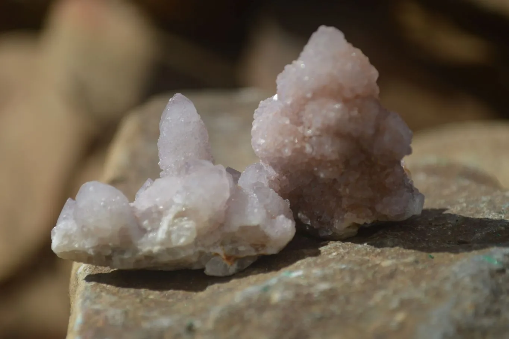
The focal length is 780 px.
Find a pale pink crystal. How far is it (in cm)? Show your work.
Pixel: (335, 140)
Opposite edges: (305, 47), (363, 223)
Size in pixels = √((363 - 305)² + (223 - 47)²) = 185 px
Actual size ≈ 3.5 cm
Distance = focal length · actual size / size in pixels = 780 · 3.5 / 185 = 14.8 cm
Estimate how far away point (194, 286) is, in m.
0.143
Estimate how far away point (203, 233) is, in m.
0.142
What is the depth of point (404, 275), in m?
0.135
